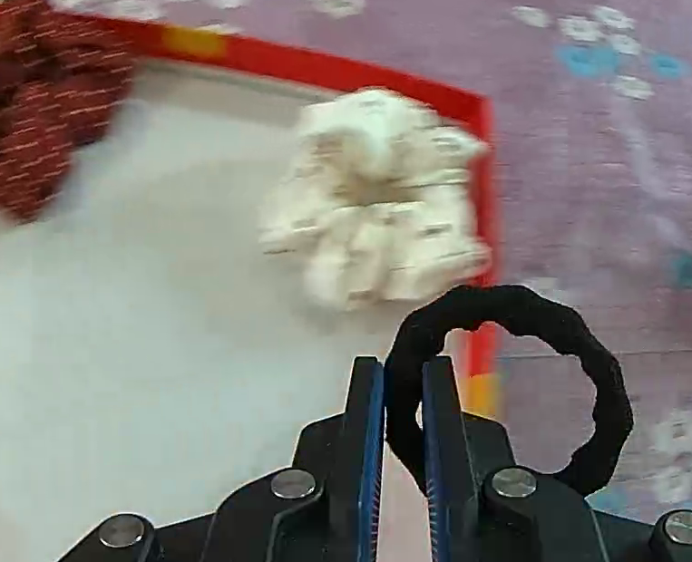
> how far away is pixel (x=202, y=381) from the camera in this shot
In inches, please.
7.8 inches
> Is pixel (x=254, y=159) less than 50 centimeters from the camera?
yes
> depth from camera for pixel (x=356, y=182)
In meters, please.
0.207 meters
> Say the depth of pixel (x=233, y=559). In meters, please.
0.067 meters
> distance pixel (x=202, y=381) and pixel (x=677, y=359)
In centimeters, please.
21.3 centimeters
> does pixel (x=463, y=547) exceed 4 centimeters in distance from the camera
yes
